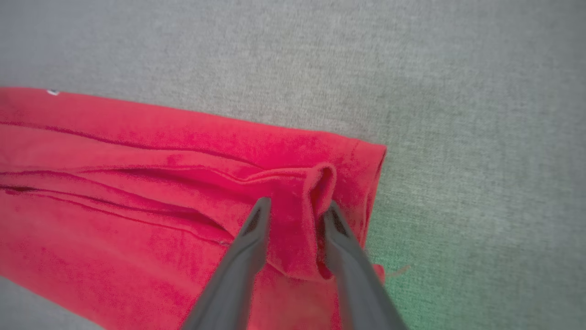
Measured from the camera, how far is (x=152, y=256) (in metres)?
0.113

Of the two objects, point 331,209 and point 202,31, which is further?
point 202,31

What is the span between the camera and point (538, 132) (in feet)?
0.364

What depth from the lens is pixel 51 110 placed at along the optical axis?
0.148 m

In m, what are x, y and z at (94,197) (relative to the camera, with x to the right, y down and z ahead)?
(-0.114, 0.019, 0.127)

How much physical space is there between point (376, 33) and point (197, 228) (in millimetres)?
153

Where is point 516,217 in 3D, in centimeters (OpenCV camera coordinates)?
(10.8, 2.5, 10.4)

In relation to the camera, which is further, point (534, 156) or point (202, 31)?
point (202, 31)

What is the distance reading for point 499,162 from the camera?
0.110 meters

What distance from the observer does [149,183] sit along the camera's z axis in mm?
119

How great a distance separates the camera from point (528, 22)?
0.421 ft

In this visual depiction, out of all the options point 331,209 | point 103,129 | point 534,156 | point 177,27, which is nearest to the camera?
point 331,209

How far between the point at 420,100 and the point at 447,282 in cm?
9.3

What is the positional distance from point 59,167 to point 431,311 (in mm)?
213

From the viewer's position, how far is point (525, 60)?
0.122 meters

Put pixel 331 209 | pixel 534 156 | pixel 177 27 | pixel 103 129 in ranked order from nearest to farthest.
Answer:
pixel 331 209
pixel 534 156
pixel 103 129
pixel 177 27

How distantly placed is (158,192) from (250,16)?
0.431 feet

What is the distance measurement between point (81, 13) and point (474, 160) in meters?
0.325

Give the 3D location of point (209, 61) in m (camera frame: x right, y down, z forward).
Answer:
(-0.055, -0.069, 0.151)

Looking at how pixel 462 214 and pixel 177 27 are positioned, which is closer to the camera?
pixel 462 214

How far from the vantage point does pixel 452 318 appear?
0.099 meters

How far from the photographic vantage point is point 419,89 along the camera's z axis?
12.5 centimetres

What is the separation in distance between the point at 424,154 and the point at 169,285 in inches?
5.77
